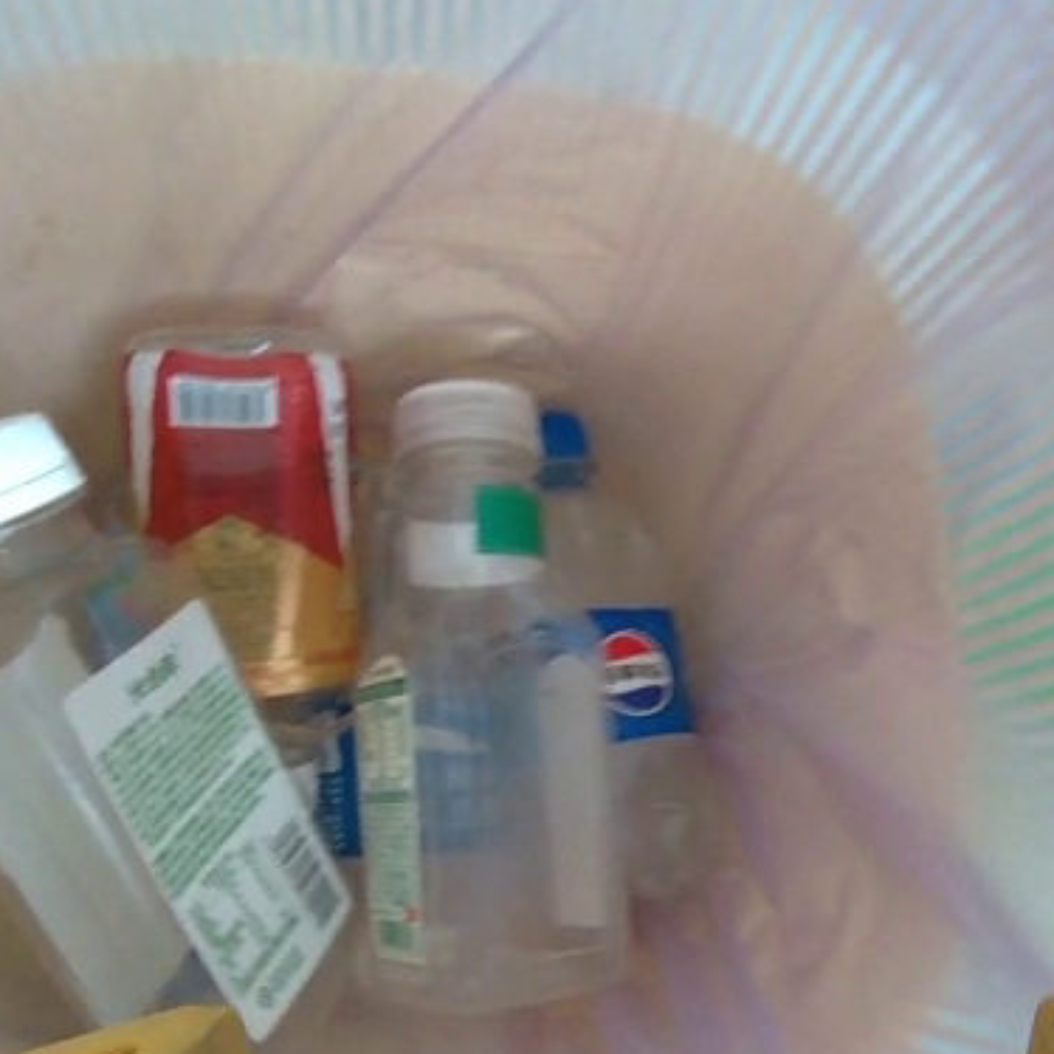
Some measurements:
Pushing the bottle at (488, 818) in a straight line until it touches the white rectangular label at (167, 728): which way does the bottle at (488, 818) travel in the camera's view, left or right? left
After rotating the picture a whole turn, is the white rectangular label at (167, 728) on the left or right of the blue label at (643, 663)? left
